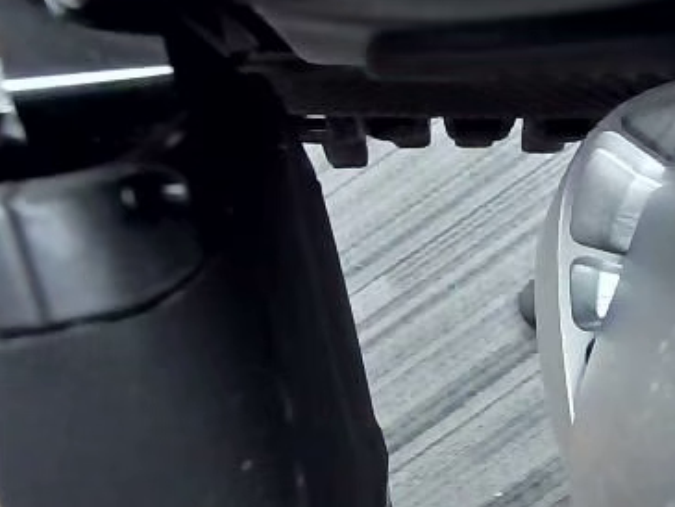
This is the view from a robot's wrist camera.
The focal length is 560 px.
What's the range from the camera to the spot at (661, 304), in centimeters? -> Approx. 7.5 cm.
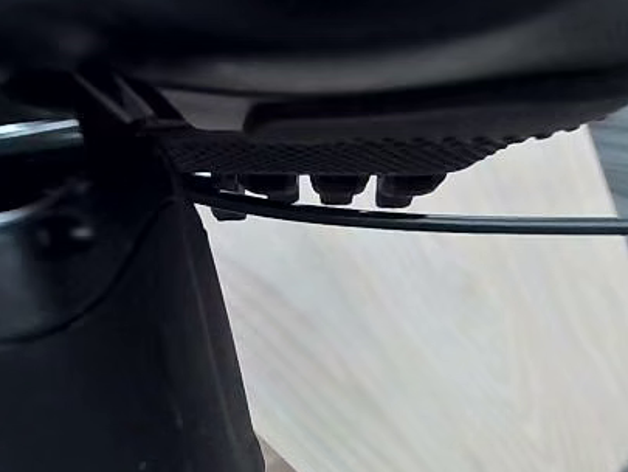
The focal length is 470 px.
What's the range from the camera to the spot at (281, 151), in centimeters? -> Approx. 7.2 cm.
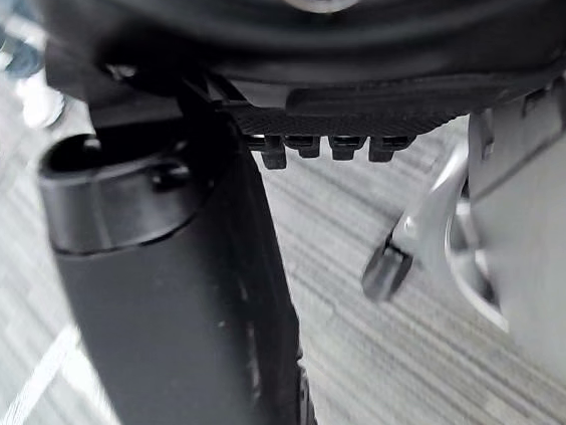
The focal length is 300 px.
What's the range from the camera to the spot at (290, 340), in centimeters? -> Approx. 7.1 cm.
